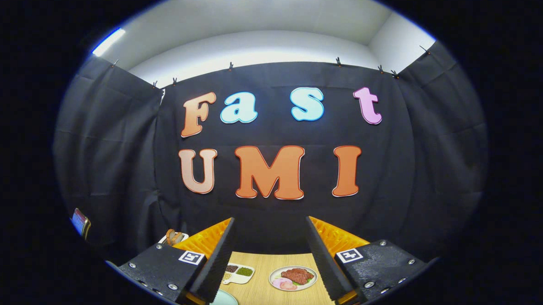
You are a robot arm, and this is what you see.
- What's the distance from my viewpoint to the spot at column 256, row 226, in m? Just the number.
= 0.743
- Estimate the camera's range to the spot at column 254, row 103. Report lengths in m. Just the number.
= 0.784
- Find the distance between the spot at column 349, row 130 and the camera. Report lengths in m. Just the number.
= 0.709
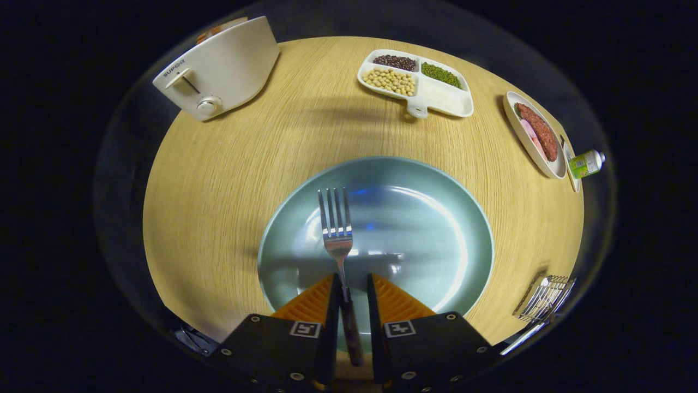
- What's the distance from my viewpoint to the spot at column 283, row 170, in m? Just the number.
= 0.169
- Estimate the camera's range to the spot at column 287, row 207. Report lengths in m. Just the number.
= 0.131
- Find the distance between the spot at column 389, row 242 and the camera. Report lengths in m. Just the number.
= 0.154
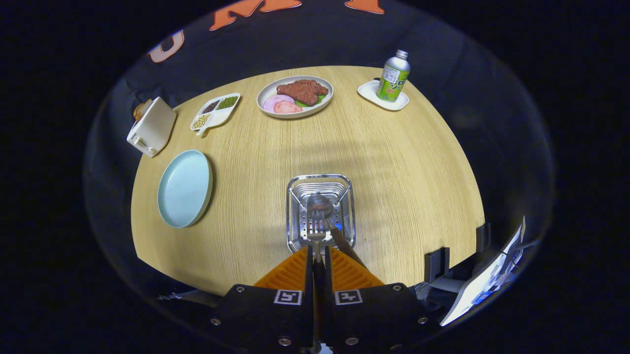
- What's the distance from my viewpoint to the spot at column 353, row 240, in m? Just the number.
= 0.249
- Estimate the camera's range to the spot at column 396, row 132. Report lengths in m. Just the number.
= 0.324
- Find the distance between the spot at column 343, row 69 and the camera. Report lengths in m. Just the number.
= 0.450
